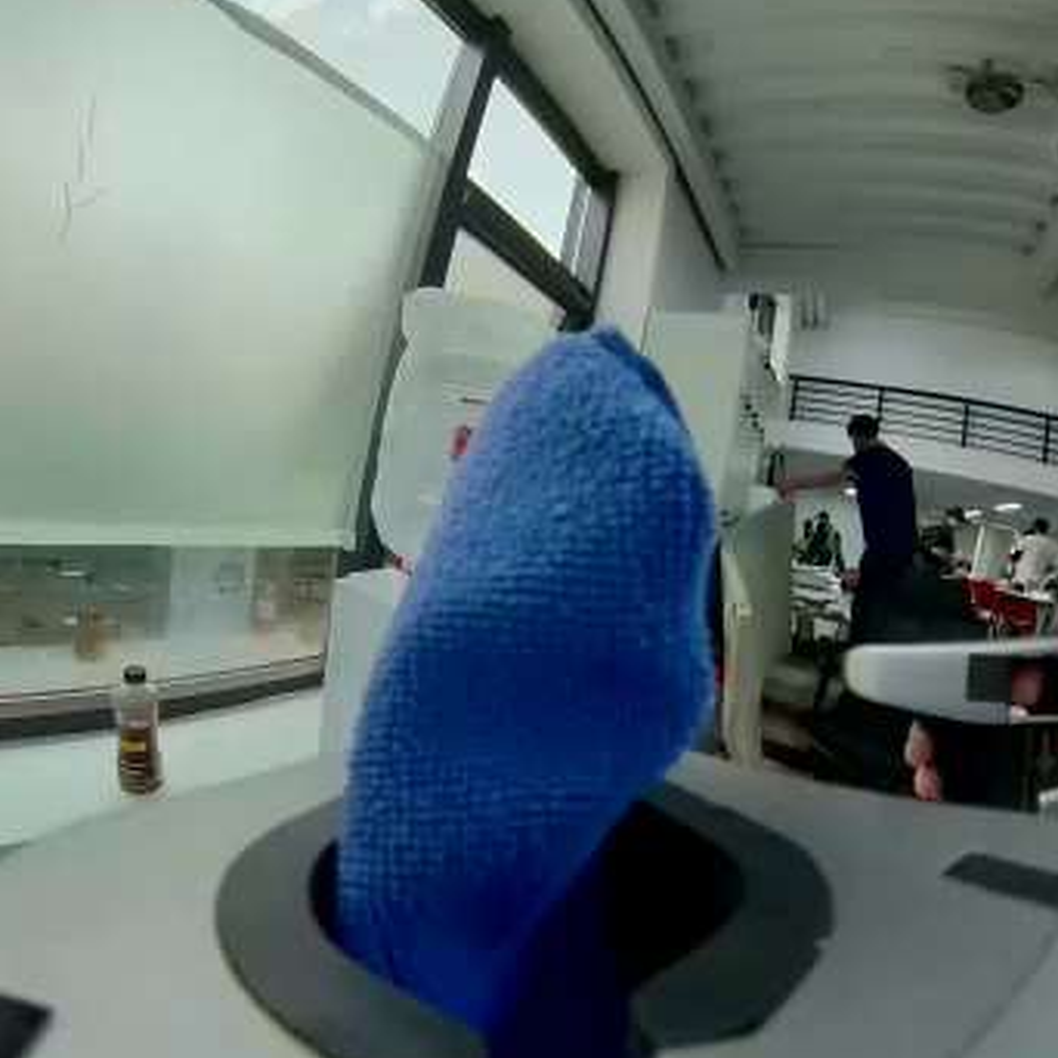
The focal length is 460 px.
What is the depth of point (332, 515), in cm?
126.0
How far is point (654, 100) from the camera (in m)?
1.50
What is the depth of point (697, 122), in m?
1.71
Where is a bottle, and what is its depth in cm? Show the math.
Pixel: (465, 341)
Edge pixels: (371, 499), (489, 300)
Apparent size = sqrt((489 - 371)^2 + (499 - 300)^2) = 231 px
Real size: about 35.4 cm
Distance from the camera = focal length * real size / apparent size = 460 * 35.4 / 231 = 70.5 cm
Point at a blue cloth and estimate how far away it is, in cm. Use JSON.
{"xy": [521, 601], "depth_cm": 5.2}
